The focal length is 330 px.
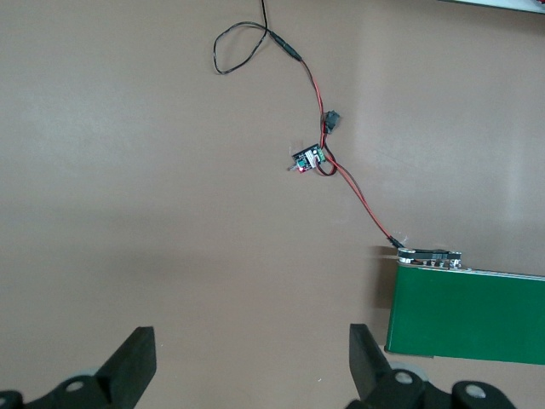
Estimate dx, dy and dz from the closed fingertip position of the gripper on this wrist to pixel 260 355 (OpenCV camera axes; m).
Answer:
(-0.018, 0.215, 0.455)

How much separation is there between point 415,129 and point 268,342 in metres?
0.474

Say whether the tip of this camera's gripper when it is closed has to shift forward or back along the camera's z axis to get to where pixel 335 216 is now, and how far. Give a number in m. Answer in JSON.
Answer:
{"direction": "forward", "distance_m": 0.434}

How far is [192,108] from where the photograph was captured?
571 millimetres

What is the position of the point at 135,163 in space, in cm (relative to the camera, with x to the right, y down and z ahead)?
(-24.5, -7.9, 57.8)

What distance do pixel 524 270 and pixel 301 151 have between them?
0.479m

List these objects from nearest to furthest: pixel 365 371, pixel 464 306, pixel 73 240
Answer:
pixel 365 371, pixel 464 306, pixel 73 240

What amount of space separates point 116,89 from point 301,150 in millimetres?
336

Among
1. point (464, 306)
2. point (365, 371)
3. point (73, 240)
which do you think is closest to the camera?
point (365, 371)

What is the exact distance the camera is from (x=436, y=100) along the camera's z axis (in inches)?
22.93

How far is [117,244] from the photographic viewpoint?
59.1cm

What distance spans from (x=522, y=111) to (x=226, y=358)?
70.4 centimetres

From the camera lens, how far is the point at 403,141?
588mm

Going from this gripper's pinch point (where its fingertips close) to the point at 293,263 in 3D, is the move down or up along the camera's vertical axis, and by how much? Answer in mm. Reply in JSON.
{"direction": "down", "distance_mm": 39}

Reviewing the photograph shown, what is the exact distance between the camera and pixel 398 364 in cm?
62.2

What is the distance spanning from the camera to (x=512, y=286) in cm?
54.8

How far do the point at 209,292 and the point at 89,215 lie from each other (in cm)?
25.4

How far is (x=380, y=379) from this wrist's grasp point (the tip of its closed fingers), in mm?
70

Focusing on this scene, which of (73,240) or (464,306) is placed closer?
(464,306)

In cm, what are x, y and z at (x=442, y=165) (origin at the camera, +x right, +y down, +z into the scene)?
(30.3, -7.7, 59.4)

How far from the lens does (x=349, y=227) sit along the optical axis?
1.971 ft

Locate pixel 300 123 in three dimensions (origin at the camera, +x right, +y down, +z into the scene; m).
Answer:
(0.044, -0.148, 0.580)

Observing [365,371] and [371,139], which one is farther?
[371,139]

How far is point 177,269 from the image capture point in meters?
0.599

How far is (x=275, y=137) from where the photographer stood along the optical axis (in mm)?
581

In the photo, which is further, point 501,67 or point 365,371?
point 501,67

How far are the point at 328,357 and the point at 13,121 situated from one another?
2.310 feet
